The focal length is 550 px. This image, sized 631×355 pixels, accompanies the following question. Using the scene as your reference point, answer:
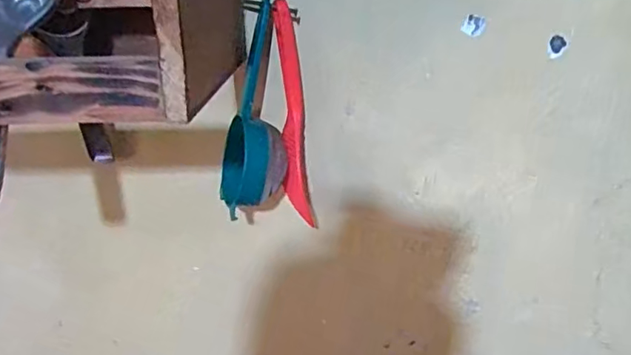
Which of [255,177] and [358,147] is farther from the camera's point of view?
[358,147]

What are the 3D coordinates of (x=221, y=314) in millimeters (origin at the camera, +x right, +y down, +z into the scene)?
(-105, 154, 622)

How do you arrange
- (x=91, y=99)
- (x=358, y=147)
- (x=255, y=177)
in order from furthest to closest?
(x=358, y=147) > (x=255, y=177) > (x=91, y=99)

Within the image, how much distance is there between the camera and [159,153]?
53.9 cm

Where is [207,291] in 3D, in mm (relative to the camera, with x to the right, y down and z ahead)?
(-120, 127, 615)

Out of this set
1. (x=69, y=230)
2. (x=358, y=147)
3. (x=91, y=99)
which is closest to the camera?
(x=91, y=99)

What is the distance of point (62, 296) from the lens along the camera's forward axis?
2.090ft

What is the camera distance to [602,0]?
18.70 inches

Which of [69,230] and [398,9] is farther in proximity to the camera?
[69,230]

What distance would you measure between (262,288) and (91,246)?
0.639 ft

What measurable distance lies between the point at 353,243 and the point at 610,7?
1.046ft

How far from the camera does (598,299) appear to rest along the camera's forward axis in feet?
1.992

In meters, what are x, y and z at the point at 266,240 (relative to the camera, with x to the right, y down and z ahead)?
(-0.051, 0.066, 0.579)

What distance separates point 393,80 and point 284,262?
22.2 centimetres

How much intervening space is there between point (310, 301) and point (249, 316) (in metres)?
0.073

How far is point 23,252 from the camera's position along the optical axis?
1.997 feet

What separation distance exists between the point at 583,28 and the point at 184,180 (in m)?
0.396

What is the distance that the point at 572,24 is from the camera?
0.484 meters

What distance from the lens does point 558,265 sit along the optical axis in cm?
59.2

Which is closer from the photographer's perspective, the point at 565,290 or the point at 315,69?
the point at 315,69

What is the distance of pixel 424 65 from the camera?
0.502 m

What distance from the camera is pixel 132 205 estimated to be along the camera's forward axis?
55.8 cm

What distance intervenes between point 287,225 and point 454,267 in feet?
0.597
